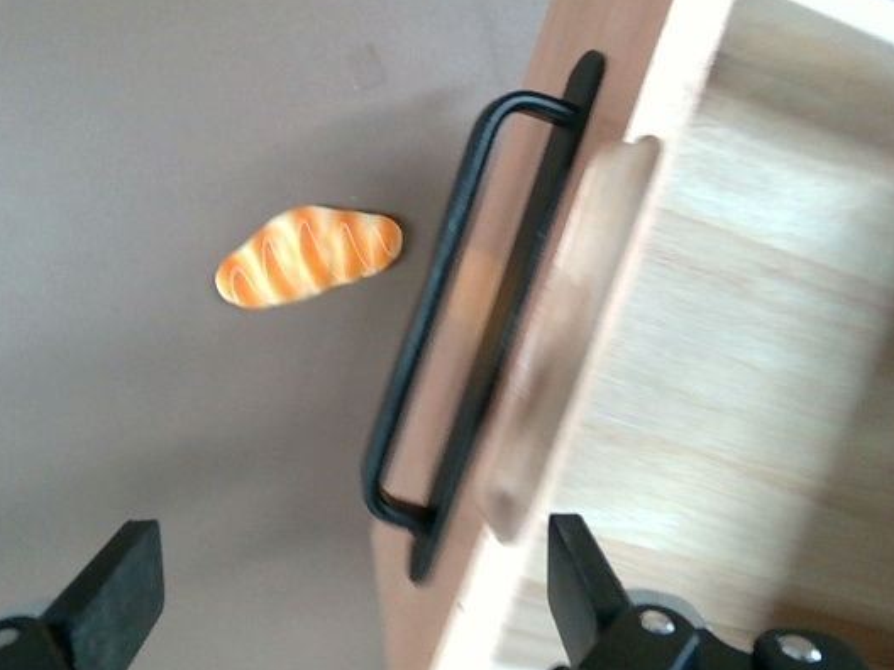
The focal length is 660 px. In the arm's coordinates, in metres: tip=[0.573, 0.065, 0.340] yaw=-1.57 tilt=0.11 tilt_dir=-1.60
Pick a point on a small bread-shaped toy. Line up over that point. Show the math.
Small bread-shaped toy: pixel (307, 258)
Going straight down, the gripper lands at: (332, 287)
Offset right in the image ≈ -0.017 m
Offset up in the image ≈ 0.023 m
Image right, in the arm's axes = (cos(yaw), sin(yaw)) = (cos(-1.57), sin(-1.57)) = (0.001, -1.000)
Image up, in the arm's axes = (-sin(yaw), cos(yaw)) = (1.000, 0.001)
Move = offset right * image right + offset up * image up = -0.017 * (0.001, -1.000) + 0.023 * (1.000, 0.001) = (0.023, 0.017) m
Goal = tip + move = (0.573, 0.065) + (0.023, 0.017) = (0.596, 0.082) m
Length of the move = sqrt(0.023^2 + 0.017^2) = 0.029 m
Lined up before moving (within 0.02 m)? 0.029 >= 0.02, so no
